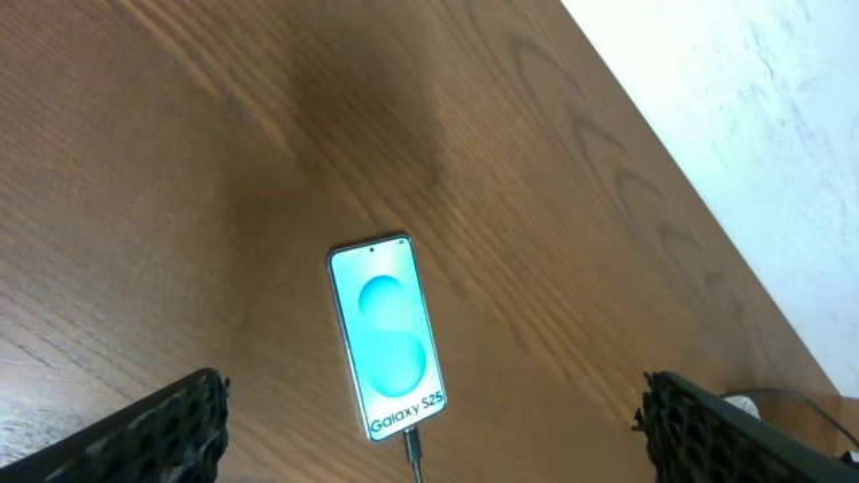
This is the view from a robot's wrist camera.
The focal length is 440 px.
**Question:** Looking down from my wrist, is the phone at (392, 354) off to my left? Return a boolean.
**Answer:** True

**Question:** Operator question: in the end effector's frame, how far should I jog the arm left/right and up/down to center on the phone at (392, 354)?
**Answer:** 3.1 cm to the left and 15.2 cm down.

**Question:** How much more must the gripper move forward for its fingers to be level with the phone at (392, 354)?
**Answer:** About 19.1 cm.

